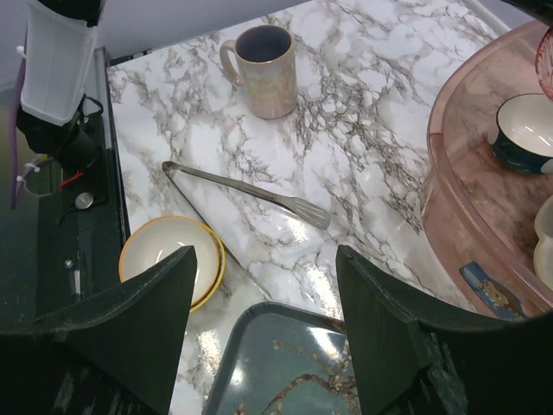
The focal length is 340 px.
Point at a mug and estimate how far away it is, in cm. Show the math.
Pixel: (263, 49)
Edges: (255, 27), (261, 117)
Span in the image = √((261 - 255)² + (117 - 27)²) = 90 px
Physical span ≈ 13.2 cm
Distance from the camera = focal length × physical span / span in the image = 340 × 13.2 / 90 = 49.9 cm
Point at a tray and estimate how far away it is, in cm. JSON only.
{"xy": [287, 359], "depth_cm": 39.1}
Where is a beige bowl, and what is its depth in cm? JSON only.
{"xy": [162, 235], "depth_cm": 40.5}
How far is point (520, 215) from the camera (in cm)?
44.5
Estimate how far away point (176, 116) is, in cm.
59.6
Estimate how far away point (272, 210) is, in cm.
48.8
